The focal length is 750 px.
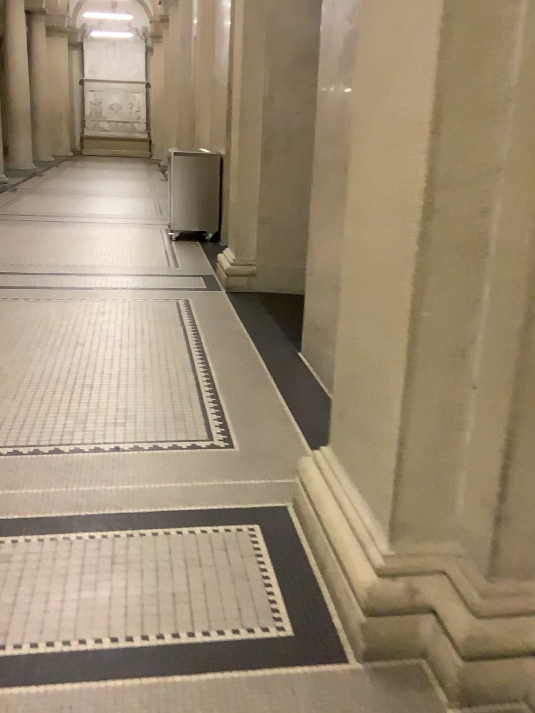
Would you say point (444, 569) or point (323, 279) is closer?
point (444, 569)

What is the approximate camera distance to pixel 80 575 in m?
2.22

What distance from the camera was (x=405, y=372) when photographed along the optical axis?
1.84m

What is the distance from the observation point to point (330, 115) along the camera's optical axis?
403cm

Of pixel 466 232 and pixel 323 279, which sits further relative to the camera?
pixel 323 279

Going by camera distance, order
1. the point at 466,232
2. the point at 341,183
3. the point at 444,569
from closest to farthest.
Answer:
the point at 466,232, the point at 444,569, the point at 341,183

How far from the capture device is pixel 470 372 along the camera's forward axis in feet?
6.03

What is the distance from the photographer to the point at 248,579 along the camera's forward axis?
225 centimetres

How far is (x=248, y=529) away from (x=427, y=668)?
32.0 inches

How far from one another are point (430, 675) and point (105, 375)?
8.21ft

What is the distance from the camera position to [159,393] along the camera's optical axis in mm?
3723

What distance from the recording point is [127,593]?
7.04 ft

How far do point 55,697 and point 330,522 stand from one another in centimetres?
93

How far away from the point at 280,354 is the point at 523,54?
9.66 feet

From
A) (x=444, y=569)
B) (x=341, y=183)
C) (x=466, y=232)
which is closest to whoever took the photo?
(x=466, y=232)

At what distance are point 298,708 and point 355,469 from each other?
0.69 m

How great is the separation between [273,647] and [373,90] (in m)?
1.50

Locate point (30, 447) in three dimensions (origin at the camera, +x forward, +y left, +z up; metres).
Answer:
(3.08, 0.97, -0.37)

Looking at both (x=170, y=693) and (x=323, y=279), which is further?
(x=323, y=279)

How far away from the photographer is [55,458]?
2987 mm

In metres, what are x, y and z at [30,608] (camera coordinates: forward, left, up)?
(2.06, 0.65, -0.69)

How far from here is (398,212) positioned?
6.61 feet

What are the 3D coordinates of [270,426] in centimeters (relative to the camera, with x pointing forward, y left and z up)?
(339, -1, -31)
